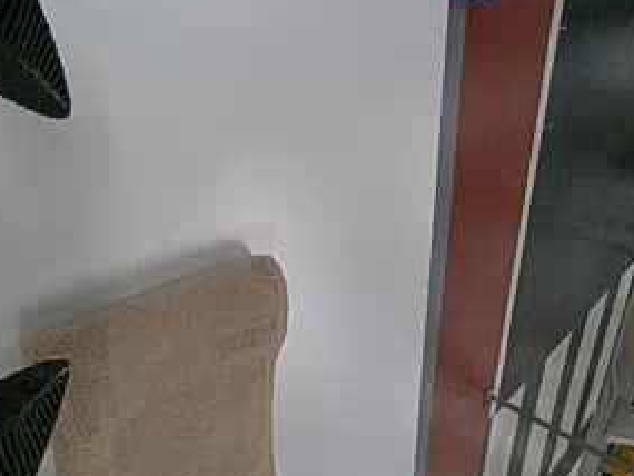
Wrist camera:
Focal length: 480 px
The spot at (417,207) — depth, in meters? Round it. 0.52m from the camera.
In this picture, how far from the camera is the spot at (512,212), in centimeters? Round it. Approximately 289cm.
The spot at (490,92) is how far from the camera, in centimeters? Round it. Somewhere near 232cm.
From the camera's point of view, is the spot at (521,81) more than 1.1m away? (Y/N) Y
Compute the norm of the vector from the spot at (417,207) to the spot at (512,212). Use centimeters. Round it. approx 257cm
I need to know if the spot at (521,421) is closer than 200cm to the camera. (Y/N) N
